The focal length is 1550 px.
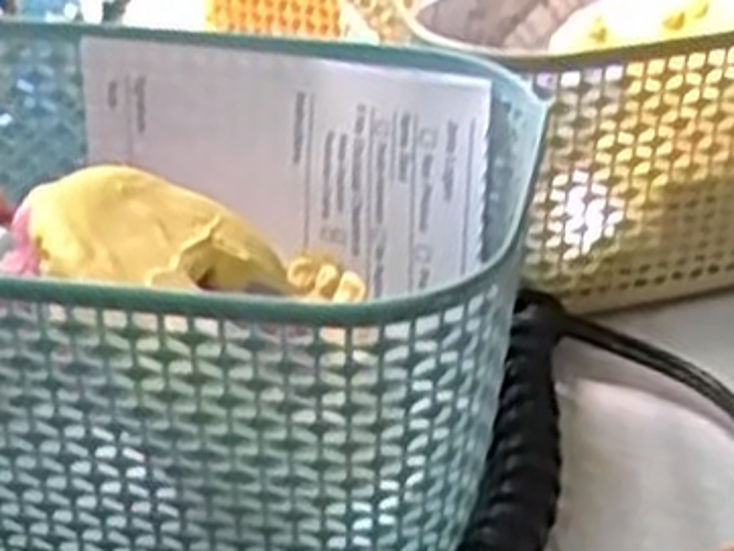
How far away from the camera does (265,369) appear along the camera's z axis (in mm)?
280

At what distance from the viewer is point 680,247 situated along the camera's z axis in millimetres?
409

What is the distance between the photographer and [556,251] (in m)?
0.398

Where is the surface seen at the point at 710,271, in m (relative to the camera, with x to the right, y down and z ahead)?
(0.093, -0.001, 0.420)

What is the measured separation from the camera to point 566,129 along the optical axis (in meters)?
0.377

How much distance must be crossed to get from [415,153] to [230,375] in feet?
0.334

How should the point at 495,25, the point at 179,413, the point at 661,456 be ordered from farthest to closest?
the point at 495,25 → the point at 661,456 → the point at 179,413

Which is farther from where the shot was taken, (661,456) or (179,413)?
(661,456)

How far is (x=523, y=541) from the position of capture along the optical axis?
1.076 ft

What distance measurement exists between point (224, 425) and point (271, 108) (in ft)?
0.372

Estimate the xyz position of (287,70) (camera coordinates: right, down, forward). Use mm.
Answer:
(-19, -49, 374)

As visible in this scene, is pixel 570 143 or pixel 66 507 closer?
pixel 66 507

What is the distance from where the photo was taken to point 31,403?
0.968 ft

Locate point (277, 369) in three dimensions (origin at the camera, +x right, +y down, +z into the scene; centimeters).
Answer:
(-1.6, 1.7, 28.0)

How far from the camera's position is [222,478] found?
298 millimetres

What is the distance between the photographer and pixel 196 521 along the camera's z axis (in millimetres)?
306

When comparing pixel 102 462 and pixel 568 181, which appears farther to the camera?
pixel 568 181

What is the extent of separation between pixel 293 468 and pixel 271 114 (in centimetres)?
11.6

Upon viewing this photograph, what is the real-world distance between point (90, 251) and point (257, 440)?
0.175 feet

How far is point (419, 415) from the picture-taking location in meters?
0.291

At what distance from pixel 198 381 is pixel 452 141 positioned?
0.105m

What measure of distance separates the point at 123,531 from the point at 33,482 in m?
0.020

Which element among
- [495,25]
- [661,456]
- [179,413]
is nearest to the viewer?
[179,413]
